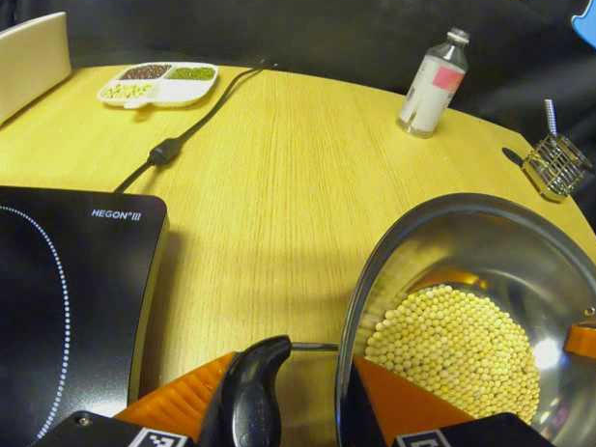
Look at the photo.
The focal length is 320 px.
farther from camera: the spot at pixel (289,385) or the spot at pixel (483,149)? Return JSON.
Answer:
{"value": "spot at pixel (483,149)"}
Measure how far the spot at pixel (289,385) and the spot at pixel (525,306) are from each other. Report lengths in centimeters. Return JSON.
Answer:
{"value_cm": 19.6}
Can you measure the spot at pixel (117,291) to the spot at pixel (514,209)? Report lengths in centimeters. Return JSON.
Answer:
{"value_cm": 24.6}
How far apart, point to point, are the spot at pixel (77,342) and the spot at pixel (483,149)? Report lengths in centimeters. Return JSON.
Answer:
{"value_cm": 55.0}
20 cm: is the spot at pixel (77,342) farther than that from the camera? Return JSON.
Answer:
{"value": false}
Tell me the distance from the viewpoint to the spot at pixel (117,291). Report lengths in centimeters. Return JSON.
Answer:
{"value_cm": 12.7}
